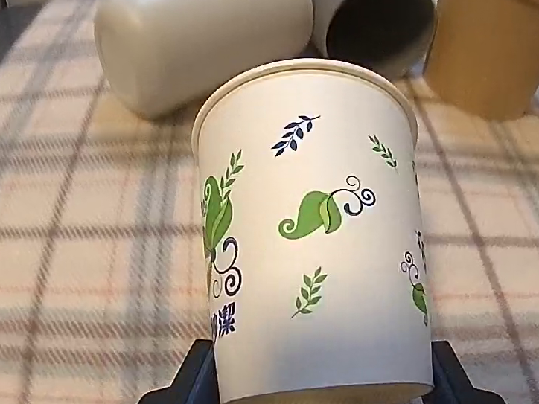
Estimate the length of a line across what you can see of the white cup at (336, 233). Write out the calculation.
True span: about 5.5 cm
Opposite edges: (203, 243), (421, 228)
Apparent span = sqrt((421 - 203)^2 + (243 - 228)^2) = 219 px
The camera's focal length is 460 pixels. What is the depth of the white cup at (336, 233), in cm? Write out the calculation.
Depth = focal length * true span / apparent span = 460 * 5.5 / 219 = 11.6 cm
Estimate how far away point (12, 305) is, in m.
0.15
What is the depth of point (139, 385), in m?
0.14
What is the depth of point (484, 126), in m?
0.25
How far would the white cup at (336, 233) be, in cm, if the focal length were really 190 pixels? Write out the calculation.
Depth = focal length * true span / apparent span = 190 * 5.5 / 219 = 4.8 cm
